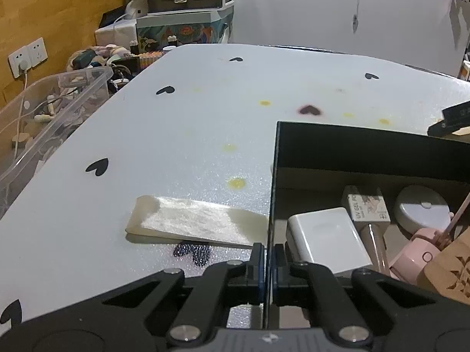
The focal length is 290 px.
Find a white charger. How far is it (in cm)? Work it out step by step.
Location: (324, 236)
Opposite edges: (293, 255), (357, 232)
Size in the image = √((357 - 293)² + (255 - 232)²) = 68 px
Actual size ≈ 4.6 cm
Distance from the camera = focal length × actual size / size in the image = 290 × 4.6 / 68 = 19.6 cm
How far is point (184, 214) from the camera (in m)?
0.22
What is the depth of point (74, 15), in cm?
77.9
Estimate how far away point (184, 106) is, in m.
0.36
